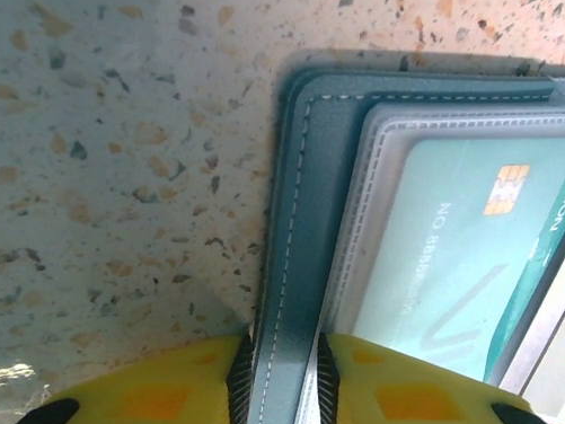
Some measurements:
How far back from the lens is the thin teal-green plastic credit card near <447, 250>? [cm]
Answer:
about 8.7 cm
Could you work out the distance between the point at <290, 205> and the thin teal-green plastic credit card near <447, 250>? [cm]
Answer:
about 3.4 cm
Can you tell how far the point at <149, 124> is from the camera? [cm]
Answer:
about 6.1 cm
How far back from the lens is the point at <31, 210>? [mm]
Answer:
about 60 mm
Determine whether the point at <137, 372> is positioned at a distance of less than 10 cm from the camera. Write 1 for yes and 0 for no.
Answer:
1
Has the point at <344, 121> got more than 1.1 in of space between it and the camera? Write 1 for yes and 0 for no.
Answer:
1
